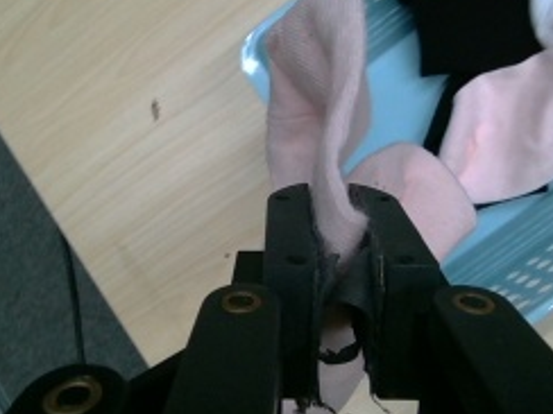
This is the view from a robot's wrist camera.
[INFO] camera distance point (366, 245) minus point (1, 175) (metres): -0.970
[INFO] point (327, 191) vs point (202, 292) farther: point (202, 292)
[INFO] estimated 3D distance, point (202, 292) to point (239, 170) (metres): 0.092
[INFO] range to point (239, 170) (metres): 0.355
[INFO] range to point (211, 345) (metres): 0.064
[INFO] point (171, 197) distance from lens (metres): 0.362
